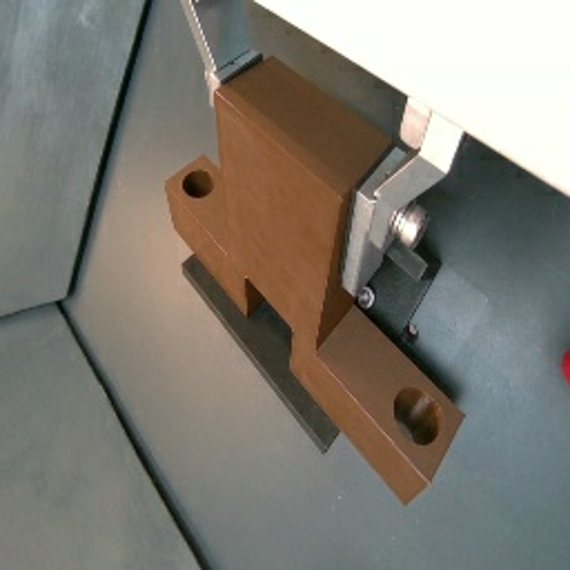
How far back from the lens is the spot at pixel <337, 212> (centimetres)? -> about 10.6 centimetres
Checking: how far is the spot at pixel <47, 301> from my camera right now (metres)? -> about 0.346 metres
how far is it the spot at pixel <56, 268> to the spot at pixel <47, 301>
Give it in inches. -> about 1.3 inches
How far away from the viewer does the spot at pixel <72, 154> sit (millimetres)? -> about 302 millimetres
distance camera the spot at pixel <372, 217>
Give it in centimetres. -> about 10.5 centimetres
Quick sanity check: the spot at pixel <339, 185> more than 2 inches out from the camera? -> yes
